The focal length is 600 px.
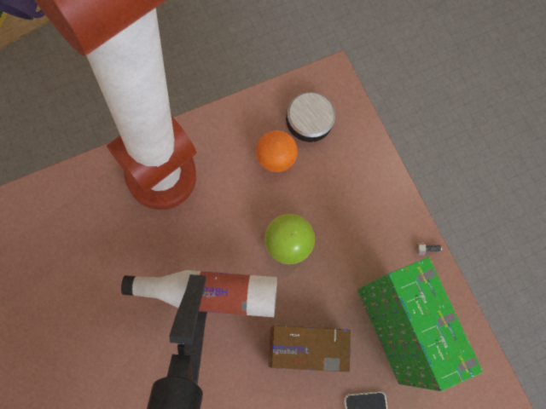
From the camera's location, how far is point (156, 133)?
73.8cm

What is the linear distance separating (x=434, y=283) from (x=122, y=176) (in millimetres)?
548

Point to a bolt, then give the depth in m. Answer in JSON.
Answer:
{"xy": [425, 248], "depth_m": 1.029}

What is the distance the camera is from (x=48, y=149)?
1.780 m

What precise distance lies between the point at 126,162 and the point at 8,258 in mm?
304

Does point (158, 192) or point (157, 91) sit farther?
point (158, 192)

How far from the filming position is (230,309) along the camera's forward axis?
2.924 ft

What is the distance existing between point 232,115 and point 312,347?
0.431m

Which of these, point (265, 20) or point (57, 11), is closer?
point (57, 11)

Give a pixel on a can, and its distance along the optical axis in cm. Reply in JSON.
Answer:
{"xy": [310, 117], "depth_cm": 105.5}

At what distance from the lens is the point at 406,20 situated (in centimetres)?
197.3

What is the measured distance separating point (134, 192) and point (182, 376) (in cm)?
34.6

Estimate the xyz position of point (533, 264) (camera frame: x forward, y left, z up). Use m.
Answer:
(1.803, -0.777, -0.179)

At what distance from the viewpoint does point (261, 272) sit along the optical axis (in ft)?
3.339

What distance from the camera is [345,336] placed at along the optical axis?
3.050 ft

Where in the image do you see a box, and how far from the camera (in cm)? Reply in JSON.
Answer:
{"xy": [310, 348], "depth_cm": 92.1}

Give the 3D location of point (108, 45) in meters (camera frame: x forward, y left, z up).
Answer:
(0.490, 0.133, 0.129)

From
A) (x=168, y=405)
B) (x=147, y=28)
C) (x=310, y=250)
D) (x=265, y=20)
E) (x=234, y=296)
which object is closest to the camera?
(x=147, y=28)

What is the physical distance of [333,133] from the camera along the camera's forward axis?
108.8 cm

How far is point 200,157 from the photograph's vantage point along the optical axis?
1.059 m
